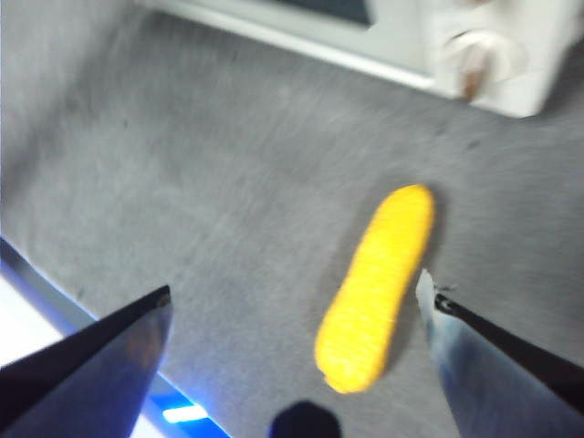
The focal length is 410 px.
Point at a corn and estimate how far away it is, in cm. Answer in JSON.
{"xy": [388, 259], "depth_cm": 25.8}
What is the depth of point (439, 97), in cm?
29.6
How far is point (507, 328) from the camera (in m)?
0.245
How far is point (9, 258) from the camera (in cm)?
38.6
